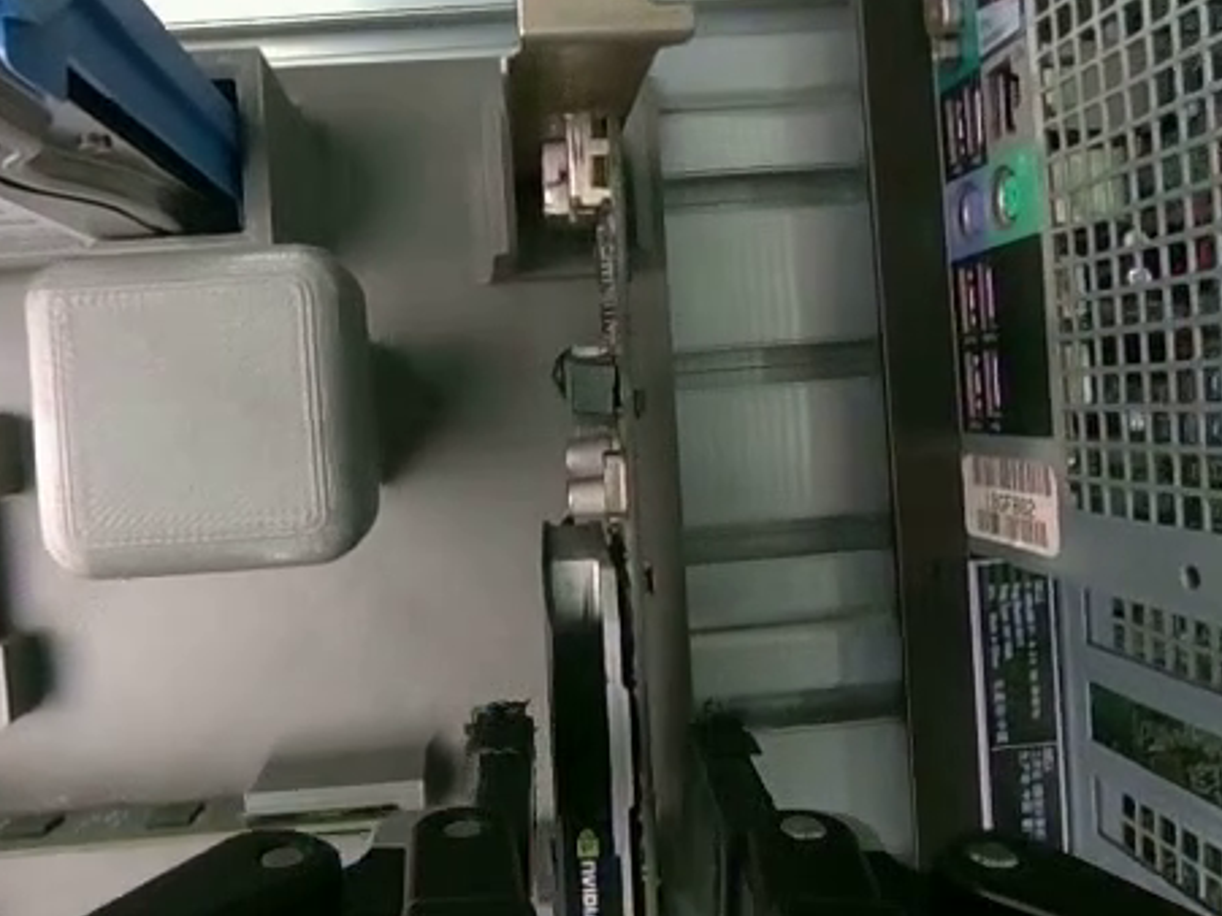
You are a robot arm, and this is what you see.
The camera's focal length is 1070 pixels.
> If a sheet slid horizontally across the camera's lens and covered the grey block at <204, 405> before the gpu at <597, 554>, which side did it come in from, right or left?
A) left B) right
A
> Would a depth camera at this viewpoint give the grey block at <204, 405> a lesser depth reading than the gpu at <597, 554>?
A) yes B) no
A
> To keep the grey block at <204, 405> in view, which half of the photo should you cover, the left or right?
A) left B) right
B
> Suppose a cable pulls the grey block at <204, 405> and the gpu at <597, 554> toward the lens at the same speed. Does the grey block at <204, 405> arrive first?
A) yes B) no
A
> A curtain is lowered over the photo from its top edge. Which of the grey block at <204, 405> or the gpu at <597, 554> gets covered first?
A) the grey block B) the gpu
A
